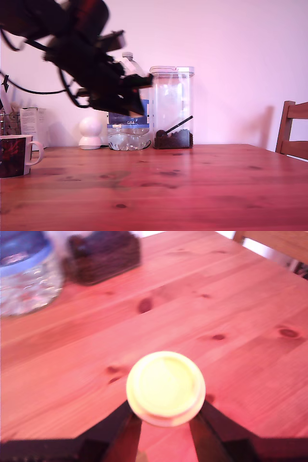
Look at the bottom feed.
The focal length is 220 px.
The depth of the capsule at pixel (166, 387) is 96 millimetres.
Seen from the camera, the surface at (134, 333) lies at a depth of 332 millimetres.
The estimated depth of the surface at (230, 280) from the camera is 415 millimetres.
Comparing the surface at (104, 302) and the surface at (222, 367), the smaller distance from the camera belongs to the surface at (222, 367).
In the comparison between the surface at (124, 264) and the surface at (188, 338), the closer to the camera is the surface at (188, 338).
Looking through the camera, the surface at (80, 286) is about 404 millimetres away.
